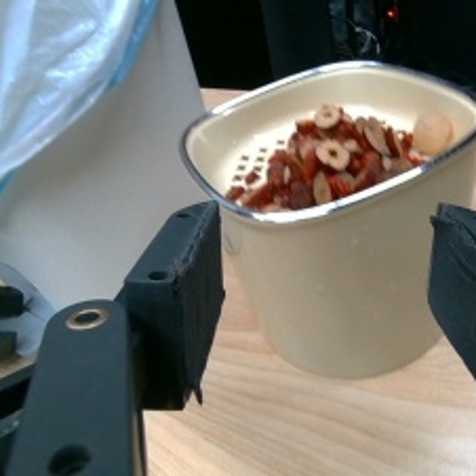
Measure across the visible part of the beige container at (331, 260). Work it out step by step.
True size ≈ 18.9 cm
Edges: (283, 357), (351, 64)
Apparent size = √((351 - 283)² + (357 - 64)²) = 301 px
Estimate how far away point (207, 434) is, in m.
0.25
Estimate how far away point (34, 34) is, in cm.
21.0
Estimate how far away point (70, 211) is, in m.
0.27
